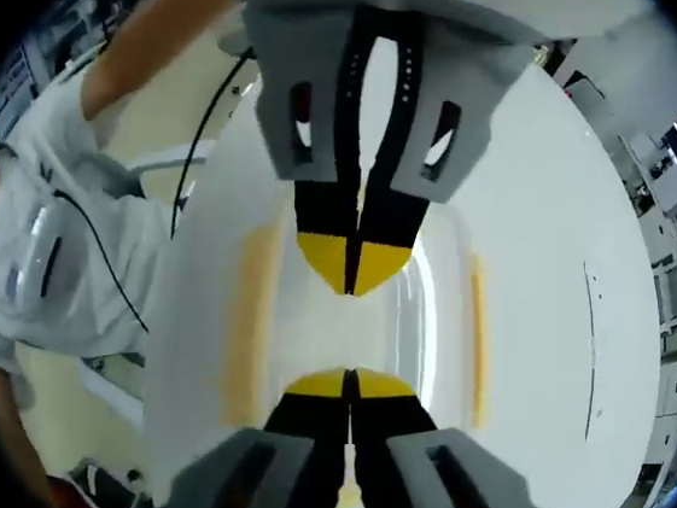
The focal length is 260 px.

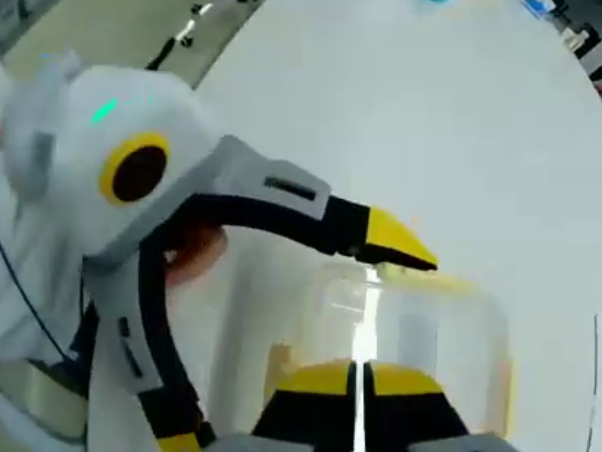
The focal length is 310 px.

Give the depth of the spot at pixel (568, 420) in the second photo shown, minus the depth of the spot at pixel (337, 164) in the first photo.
13.0cm

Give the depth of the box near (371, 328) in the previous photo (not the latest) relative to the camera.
Approx. 20.8cm

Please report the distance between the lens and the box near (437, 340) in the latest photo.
Approx. 22.1cm

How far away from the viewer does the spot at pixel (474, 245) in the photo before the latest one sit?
Approx. 25.0cm

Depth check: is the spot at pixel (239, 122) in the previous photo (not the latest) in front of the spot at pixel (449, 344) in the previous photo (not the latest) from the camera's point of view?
No

